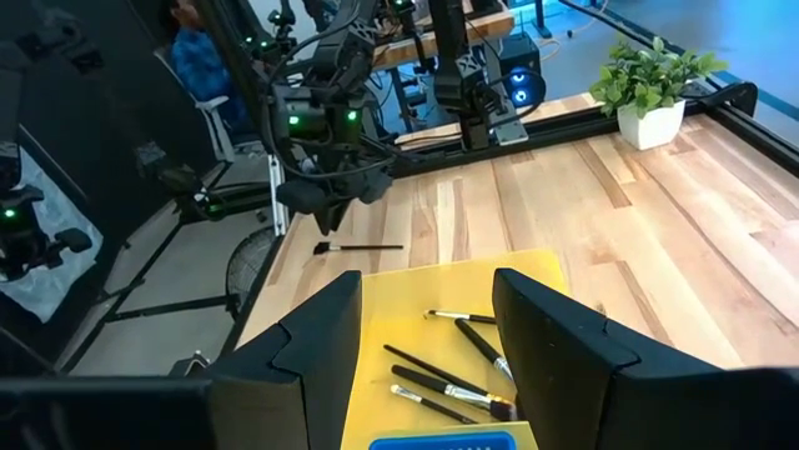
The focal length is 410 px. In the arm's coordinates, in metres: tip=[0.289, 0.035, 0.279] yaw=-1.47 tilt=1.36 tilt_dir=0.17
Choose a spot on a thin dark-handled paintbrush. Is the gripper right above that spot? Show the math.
Thin dark-handled paintbrush: at (501, 410)
Spot straight below the gripper: below the picture
Offset right in the picture ≈ -0.006 m
Offset up in the picture ≈ 0.127 m
Picture right, in the arm's axes = (cos(yaw), sin(yaw)) = (cos(-1.47), sin(-1.47)) = (0.101, -0.995)
Picture up, in the arm's axes = (-sin(yaw), cos(yaw)) = (0.995, 0.101)
Move = offset right × picture right + offset up × picture up = -0.006 × (0.101, -0.995) + 0.127 × (0.995, 0.101) = (0.126, 0.019) m
Goal = tip + move = (0.289, 0.035) + (0.126, 0.019) = (0.415, 0.054) m
Length of the move = √(0.126² + 0.019²) = 0.127 m
Lined up (within 0.02 m)? 0.127 ≥ 0.02, so no
